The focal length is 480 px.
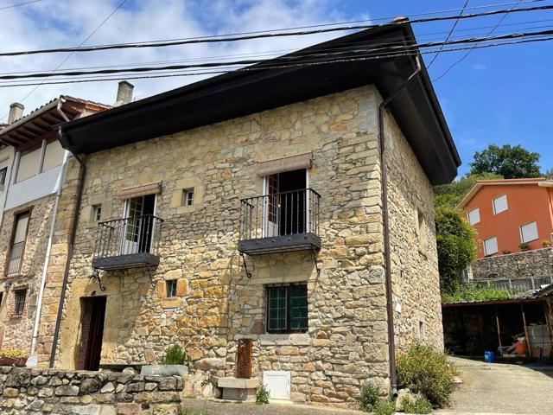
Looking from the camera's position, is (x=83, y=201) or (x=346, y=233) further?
(x=83, y=201)

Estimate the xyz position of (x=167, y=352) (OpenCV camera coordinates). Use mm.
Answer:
(-2128, 2817, 9367)

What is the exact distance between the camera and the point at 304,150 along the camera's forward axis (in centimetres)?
937

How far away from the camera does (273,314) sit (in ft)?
28.8

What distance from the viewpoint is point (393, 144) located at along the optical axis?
387 inches

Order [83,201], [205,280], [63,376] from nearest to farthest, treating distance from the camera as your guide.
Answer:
[63,376] < [205,280] < [83,201]

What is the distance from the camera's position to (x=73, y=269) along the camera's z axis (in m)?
11.5

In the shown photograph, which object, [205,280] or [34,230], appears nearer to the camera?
[205,280]

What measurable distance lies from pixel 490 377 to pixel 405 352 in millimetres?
3736

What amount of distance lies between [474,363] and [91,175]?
11.9 meters

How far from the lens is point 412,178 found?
36.8 feet

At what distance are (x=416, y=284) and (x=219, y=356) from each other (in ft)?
14.6

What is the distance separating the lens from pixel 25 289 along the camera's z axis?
1226 centimetres

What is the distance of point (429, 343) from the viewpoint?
1081 cm

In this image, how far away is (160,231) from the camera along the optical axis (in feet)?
34.7

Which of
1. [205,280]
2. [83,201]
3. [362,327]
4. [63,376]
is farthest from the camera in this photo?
[83,201]

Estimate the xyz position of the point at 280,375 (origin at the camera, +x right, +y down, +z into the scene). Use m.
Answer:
(0.07, 2.86, 8.19)

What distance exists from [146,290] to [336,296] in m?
4.36

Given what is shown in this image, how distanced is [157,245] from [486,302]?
11596 mm

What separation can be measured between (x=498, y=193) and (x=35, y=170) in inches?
964

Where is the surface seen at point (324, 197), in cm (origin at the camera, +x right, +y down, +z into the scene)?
(88, -18, 884)

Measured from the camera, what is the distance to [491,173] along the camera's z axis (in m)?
42.6

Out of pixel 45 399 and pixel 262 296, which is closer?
pixel 45 399
